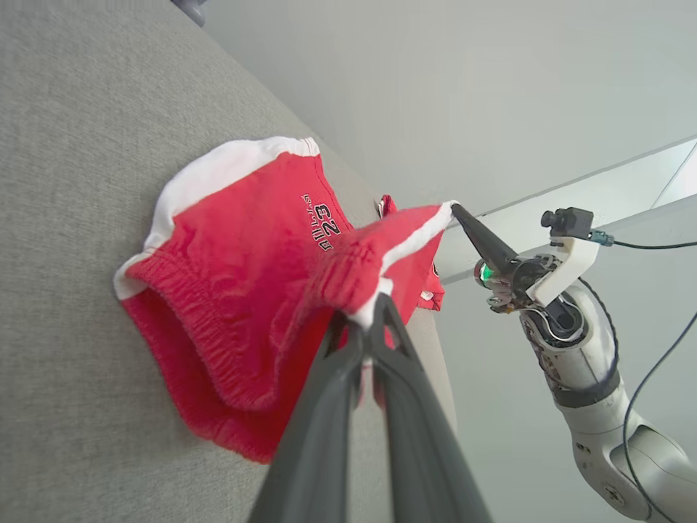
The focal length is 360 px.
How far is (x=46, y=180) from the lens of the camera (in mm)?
168

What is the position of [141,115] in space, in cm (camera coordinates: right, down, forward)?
(-13.2, -9.4, 23.8)

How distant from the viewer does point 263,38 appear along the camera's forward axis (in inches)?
24.67

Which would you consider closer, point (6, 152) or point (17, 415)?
point (17, 415)

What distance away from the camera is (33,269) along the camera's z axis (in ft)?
0.494

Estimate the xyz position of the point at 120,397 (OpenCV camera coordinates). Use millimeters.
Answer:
(-103, 62, 163)

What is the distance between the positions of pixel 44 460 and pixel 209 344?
2.84 inches

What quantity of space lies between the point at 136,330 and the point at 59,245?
0.166 feet

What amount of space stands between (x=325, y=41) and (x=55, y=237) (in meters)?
0.610

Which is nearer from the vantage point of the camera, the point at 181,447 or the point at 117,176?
the point at 181,447

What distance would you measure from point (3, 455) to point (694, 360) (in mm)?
1140

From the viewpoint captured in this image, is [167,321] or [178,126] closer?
[167,321]

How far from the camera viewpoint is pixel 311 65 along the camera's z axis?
2.199 feet

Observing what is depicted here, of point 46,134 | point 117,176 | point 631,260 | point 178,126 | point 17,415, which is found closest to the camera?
point 17,415

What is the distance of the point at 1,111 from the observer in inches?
6.36

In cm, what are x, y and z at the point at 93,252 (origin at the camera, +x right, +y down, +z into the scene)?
(-12.1, -0.4, 17.6)

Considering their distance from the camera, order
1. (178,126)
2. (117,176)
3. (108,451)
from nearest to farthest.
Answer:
1. (108,451)
2. (117,176)
3. (178,126)

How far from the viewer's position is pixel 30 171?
16.3cm

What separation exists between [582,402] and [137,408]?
42.2 cm

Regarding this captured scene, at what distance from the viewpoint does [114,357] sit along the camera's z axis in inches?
6.56

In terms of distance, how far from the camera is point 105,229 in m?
0.186

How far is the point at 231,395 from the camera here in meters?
0.170

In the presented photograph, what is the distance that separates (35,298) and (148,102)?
0.517ft
